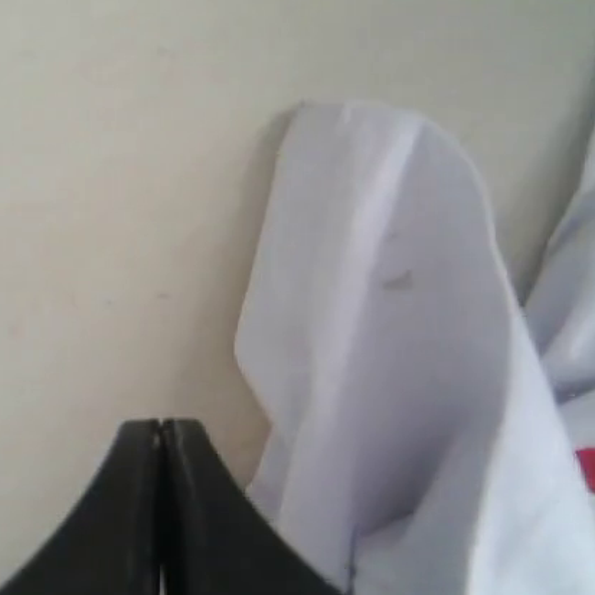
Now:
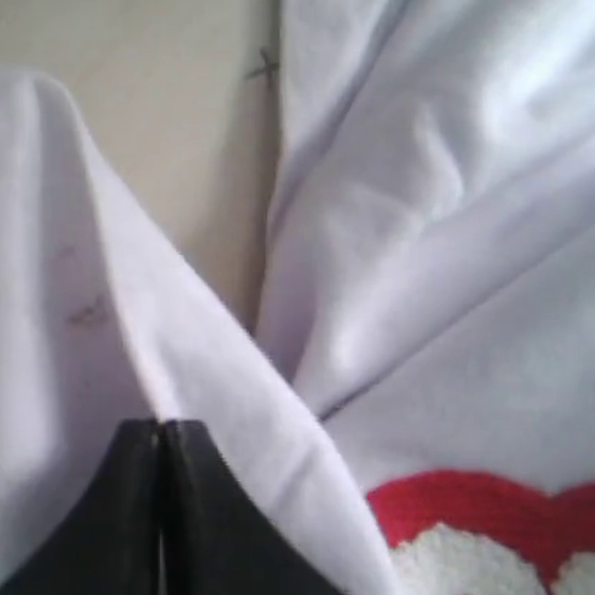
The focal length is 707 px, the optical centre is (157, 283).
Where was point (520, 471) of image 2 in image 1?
out of view
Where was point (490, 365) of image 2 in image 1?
out of view
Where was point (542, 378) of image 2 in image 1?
out of view
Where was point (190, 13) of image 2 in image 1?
out of view
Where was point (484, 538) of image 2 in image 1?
out of view
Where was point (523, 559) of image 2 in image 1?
out of view
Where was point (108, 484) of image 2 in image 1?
on the gripper
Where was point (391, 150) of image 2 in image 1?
out of view
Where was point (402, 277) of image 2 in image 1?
out of view
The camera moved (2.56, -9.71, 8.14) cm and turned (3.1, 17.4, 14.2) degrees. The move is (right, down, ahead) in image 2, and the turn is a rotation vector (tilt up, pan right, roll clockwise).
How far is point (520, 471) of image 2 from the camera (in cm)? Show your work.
Match in image 1: out of view, so can't triangulate
Estimated depth ≈ 14.3 cm
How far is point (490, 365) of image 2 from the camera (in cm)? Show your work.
Match in image 1: out of view, so can't triangulate
Estimated depth ≈ 14.6 cm
